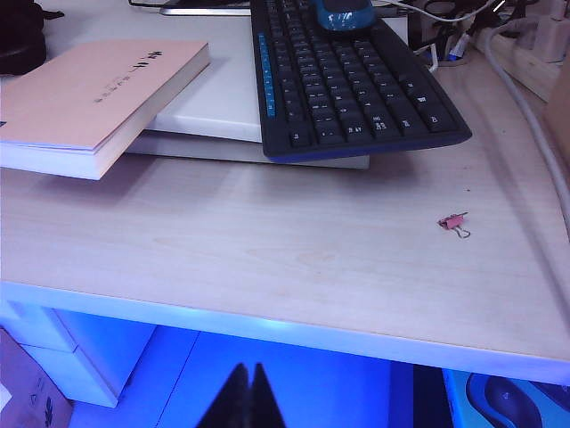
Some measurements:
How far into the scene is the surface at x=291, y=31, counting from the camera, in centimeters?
42.3

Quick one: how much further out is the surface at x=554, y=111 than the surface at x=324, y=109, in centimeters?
9.7

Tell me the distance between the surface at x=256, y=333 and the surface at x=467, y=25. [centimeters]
52.4

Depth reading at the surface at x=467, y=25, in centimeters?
56.4

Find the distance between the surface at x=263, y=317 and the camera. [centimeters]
25.9

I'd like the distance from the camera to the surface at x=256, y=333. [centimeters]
26.6

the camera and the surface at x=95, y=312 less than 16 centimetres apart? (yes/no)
no

